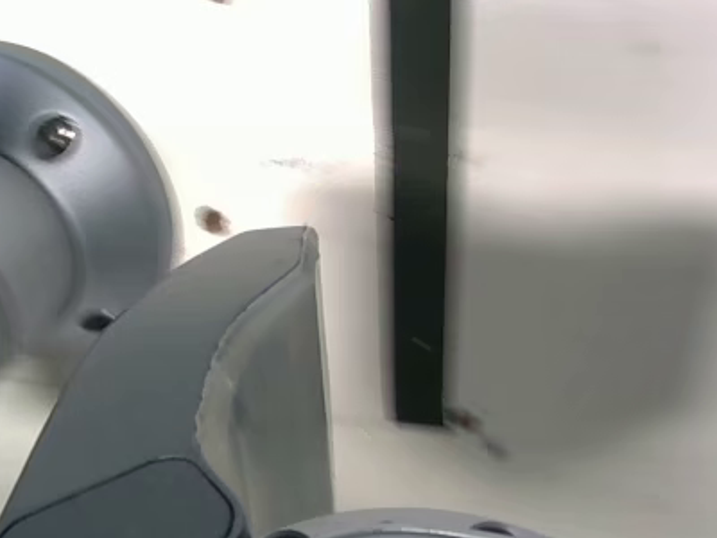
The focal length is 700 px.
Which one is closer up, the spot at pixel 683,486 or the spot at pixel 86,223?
The spot at pixel 86,223

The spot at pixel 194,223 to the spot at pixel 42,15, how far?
0.071 m

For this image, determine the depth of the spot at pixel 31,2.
0.189 m

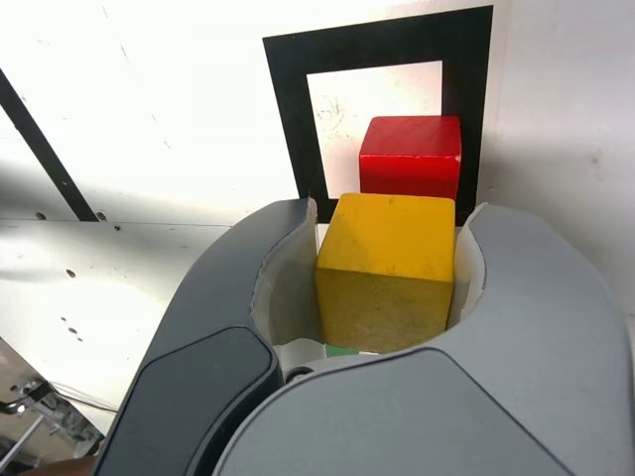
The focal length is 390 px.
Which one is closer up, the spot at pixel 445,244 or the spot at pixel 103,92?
The spot at pixel 445,244

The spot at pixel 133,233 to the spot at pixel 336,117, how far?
0.190 m

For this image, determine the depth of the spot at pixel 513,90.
0.164 m

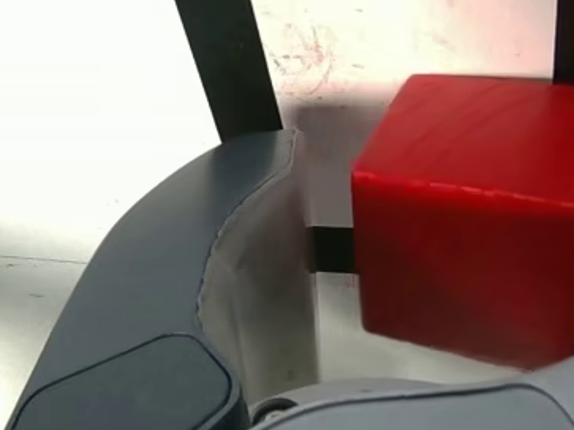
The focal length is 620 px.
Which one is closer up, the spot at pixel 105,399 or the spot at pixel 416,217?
The spot at pixel 105,399

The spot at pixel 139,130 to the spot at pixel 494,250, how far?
0.102 m

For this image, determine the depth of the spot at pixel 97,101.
0.164 m

